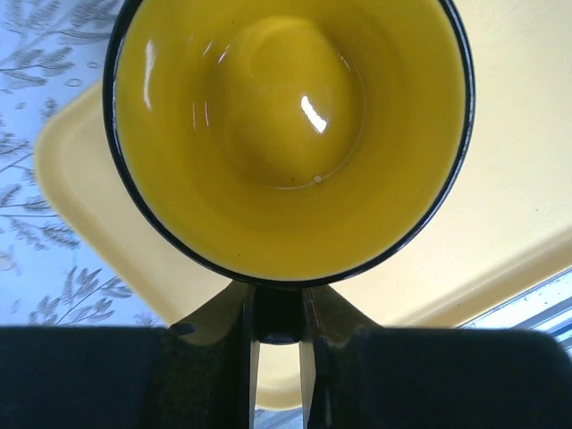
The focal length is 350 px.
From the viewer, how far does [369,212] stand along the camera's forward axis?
10.7cm

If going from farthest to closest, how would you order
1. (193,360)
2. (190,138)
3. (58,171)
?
(58,171), (190,138), (193,360)

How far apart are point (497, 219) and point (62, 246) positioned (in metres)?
0.25

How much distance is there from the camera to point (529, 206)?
0.20 m

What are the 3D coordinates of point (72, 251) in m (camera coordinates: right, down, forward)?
(-0.123, 0.018, 0.197)

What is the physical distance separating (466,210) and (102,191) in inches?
7.86

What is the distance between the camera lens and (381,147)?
0.12m

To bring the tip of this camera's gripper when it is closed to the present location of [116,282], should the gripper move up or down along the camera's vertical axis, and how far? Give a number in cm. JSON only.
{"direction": "down", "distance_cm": 1.9}

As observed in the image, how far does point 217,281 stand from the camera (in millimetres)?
205

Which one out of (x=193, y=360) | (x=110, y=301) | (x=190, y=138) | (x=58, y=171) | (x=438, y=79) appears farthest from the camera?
(x=110, y=301)

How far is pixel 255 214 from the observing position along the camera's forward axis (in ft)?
0.39

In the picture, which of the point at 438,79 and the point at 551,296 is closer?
the point at 438,79

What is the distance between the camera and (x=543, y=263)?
8.15 inches

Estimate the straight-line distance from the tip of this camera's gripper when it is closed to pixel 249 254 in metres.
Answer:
0.05

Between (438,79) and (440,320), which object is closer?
(438,79)

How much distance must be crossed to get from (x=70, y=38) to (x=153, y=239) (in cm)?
10.4

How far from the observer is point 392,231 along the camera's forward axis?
96 millimetres

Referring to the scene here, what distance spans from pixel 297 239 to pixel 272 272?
0.02m

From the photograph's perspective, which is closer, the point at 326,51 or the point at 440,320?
the point at 326,51

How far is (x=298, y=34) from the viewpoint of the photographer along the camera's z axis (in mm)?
122

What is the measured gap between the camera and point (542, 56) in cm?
16.7

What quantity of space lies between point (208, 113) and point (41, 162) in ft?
0.33

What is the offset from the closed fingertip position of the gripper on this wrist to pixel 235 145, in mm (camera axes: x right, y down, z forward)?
(-17, -47, -15)

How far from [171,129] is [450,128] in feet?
0.26

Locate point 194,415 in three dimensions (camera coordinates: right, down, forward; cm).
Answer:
(-1.3, 2.7, 4.7)

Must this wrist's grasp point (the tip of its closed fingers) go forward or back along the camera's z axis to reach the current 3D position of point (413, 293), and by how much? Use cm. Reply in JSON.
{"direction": "forward", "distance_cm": 6.5}

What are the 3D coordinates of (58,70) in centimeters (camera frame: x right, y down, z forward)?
(-10.9, -7.1, 16.2)
